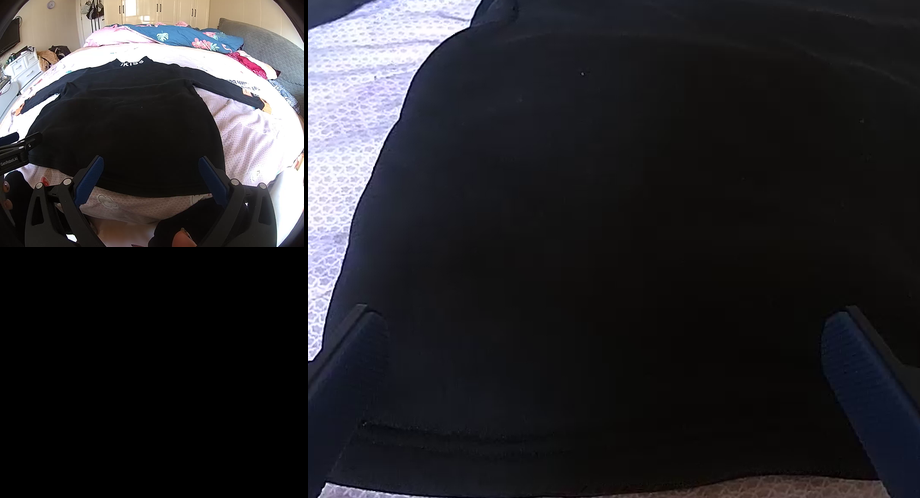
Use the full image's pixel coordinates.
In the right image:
what depth is the spot at pixel (858, 378) at
(in centimetres) In camera coordinates, the spot at pixel (858, 378) has a depth of 9.7cm.
From this vantage point, how far off is the spot at pixel (458, 392)? (in centimetres) The depth of the spot at pixel (458, 392) is 14.6cm.
camera to the spot at pixel (585, 363) longer than camera to the spot at pixel (916, 41)? no
Tell me the distance from the viewpoint to the spot at pixel (858, 403). (in centimetres) Relative to the camera, the spot at pixel (858, 403) sits at a depth of 9.6cm.
